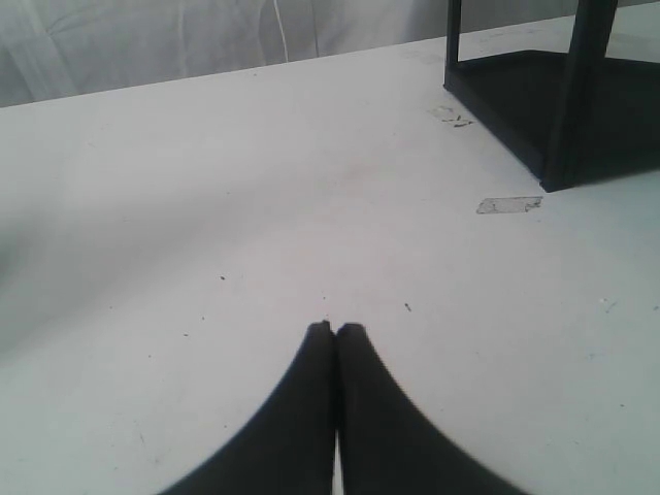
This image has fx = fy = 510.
(1) Camera distance of the table at 206,205? Use cm. Answer in JSON.
Solution: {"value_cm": 48.8}
(2) need distance point 59,194 to the table at 206,205
Use cm. Answer in JSON.
Solution: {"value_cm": 16.9}
(3) Range to point 614,158? Use cm. Answer in JSON.
Solution: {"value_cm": 46.0}
(4) which one closer to camera, point 449,339 or point 69,131? Answer in JSON.
Solution: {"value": "point 449,339"}
